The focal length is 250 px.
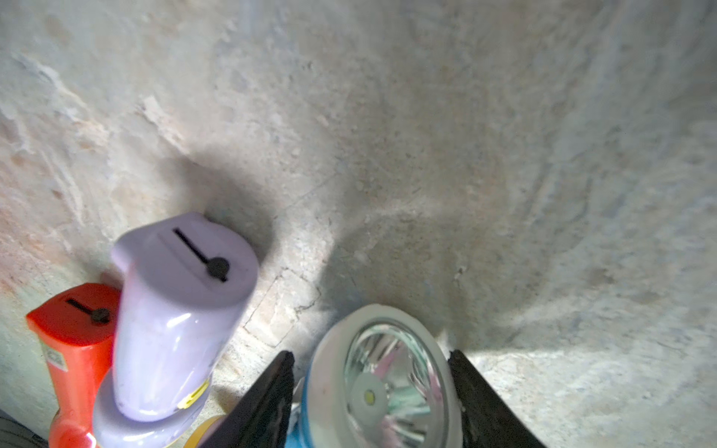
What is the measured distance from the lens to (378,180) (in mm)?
74

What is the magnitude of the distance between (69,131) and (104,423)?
111 mm

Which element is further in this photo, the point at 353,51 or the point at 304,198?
the point at 304,198

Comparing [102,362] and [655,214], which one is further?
[102,362]

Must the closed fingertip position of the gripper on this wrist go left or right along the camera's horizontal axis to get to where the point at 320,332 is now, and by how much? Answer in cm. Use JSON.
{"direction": "left", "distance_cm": 2.0}

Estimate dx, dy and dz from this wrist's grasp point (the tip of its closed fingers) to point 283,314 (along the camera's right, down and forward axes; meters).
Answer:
(-0.037, -0.012, 0.017)

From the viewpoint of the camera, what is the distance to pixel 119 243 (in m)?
0.07

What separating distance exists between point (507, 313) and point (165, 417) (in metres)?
0.15

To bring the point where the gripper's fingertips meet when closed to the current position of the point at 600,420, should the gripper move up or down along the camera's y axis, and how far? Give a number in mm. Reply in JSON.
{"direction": "down", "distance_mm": 22}

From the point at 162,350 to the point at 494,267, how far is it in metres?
0.11

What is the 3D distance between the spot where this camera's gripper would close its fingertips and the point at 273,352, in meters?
0.06

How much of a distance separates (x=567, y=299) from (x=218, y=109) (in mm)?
119

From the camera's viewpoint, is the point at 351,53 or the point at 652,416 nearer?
the point at 351,53

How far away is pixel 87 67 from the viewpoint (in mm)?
78

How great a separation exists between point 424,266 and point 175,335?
8.0cm

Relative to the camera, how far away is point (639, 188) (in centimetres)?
6.1

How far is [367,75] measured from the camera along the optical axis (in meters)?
0.06

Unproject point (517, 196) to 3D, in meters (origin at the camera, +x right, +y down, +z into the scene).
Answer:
(0.041, -0.006, 0.067)

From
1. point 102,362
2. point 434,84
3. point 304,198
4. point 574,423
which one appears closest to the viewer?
point 434,84

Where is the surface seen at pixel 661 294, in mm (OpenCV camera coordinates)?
(84, 19, 71)

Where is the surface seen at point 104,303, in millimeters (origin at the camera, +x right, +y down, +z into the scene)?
(-134, 39, 129)

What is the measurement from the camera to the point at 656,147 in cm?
5.6

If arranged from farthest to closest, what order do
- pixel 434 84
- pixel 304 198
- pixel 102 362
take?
pixel 102 362 > pixel 304 198 > pixel 434 84

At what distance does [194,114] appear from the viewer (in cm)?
7.7

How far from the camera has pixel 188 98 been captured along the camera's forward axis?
0.07m

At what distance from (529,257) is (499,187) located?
0.02 m

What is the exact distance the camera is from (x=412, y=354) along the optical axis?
0.259ft
